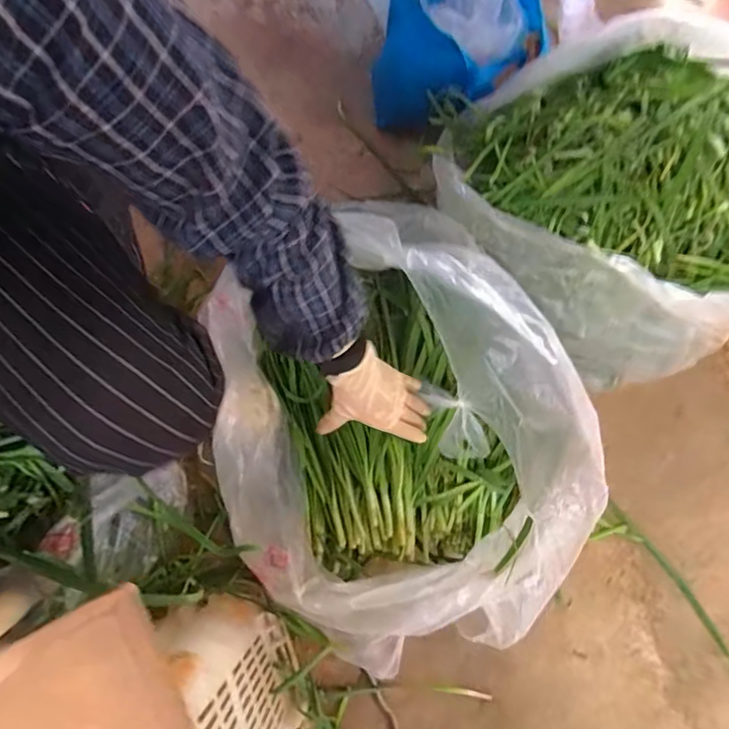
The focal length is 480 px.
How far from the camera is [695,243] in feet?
2.144

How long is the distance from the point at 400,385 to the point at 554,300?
0.251 m

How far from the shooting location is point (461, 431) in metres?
0.617

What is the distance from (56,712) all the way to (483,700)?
55.3cm

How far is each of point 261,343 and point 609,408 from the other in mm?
534

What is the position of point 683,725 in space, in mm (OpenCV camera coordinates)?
(430, 487, 642)

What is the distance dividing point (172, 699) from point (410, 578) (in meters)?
0.326

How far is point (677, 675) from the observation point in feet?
2.157

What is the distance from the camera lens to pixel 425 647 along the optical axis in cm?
66.9

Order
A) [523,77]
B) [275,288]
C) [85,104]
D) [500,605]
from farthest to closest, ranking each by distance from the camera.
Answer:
1. [523,77]
2. [500,605]
3. [275,288]
4. [85,104]

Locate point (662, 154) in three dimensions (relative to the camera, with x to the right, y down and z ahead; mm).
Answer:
(386, -272, 617)

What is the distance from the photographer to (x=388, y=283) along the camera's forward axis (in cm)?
77.3

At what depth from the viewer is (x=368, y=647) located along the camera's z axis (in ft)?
1.934

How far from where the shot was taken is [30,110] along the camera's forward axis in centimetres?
20.0

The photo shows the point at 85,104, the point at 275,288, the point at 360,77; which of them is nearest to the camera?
the point at 85,104

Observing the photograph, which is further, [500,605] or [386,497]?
[386,497]

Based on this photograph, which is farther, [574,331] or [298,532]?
[574,331]

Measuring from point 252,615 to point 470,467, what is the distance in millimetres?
343

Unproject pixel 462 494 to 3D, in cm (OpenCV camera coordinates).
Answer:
(13.0, 17.2, 63.1)

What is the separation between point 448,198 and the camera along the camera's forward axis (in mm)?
663

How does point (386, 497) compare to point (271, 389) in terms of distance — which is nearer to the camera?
point (386, 497)

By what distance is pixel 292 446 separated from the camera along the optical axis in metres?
0.662

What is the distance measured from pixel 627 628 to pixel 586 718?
0.431 ft
